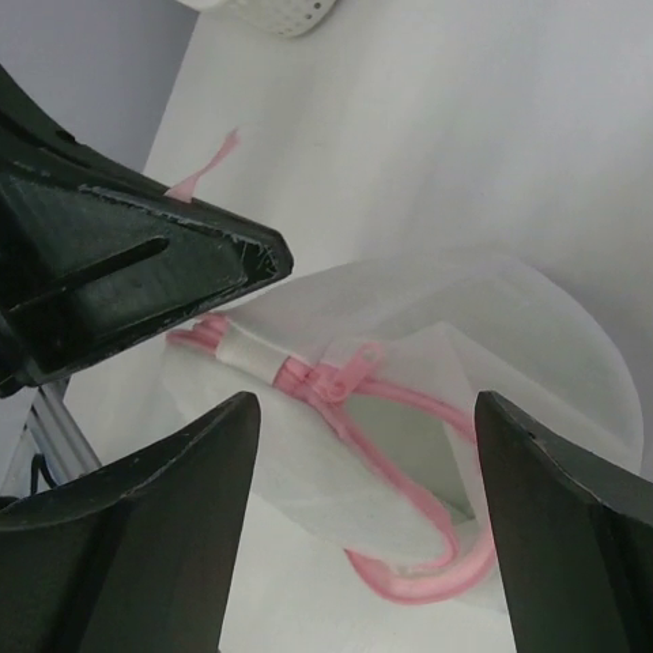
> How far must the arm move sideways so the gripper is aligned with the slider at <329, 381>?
Approximately 1.1 cm left.
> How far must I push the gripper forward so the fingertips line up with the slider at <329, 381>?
Something like 1.1 cm.
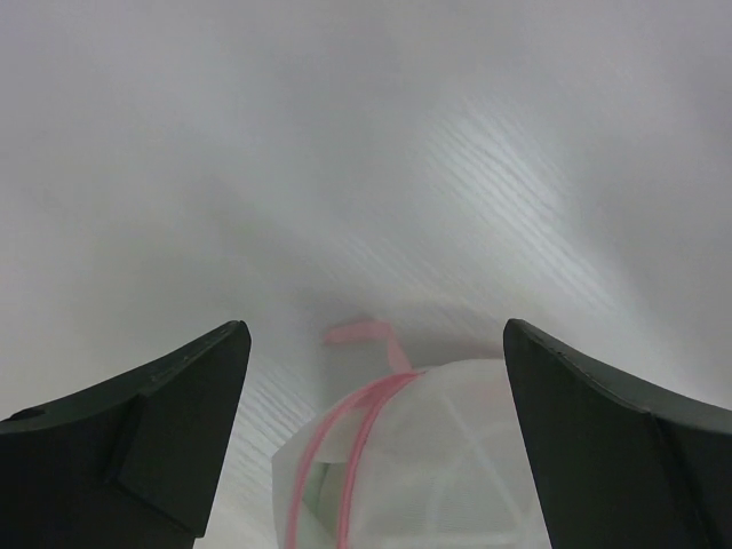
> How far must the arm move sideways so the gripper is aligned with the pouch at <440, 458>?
Approximately 2.9 cm right.
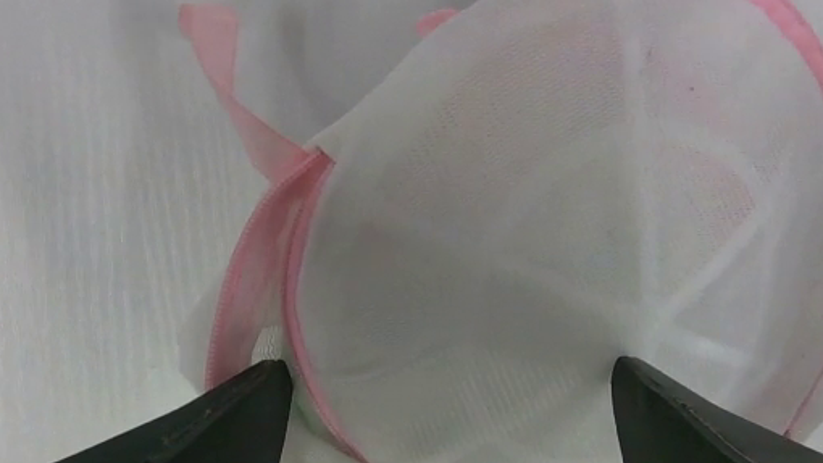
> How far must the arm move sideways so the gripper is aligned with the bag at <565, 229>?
Approximately 2.7 cm right.
